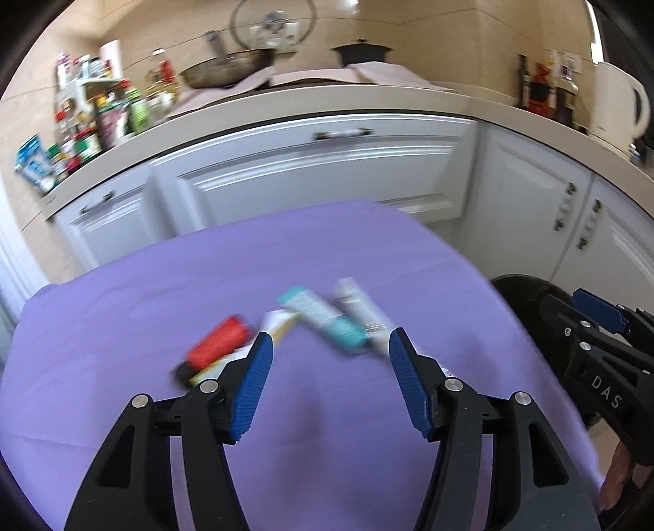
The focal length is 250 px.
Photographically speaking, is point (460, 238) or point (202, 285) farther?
point (460, 238)

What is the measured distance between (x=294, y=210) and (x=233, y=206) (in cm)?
22.5

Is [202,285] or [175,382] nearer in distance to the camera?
[175,382]

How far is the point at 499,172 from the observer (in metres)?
0.515

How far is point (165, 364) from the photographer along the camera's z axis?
0.168 m

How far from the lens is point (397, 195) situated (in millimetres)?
585

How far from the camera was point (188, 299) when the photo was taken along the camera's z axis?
0.224m

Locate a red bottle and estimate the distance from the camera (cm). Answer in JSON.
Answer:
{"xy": [218, 341], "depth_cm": 16.4}

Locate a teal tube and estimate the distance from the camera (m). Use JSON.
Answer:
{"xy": [322, 317], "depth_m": 0.188}

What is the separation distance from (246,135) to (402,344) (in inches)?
17.99

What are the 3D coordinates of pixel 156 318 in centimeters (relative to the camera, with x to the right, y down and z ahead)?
(-17.5, 4.5, 20.6)

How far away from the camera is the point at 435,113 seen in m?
0.488

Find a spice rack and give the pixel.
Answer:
(94, 119)

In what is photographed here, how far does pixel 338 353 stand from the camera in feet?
0.573

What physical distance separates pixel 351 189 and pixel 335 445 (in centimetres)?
51.1

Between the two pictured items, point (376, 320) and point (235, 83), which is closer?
point (376, 320)

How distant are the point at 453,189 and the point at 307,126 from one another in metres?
0.439

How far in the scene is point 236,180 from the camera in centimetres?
45.2

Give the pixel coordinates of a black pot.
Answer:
(359, 51)

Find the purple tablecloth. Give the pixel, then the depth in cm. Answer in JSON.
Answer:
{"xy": [163, 294], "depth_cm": 23.1}

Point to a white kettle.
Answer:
(621, 105)

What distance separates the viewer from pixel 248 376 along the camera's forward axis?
0.277 feet

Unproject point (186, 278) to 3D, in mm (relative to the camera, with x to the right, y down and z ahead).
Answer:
(-161, 5, 248)
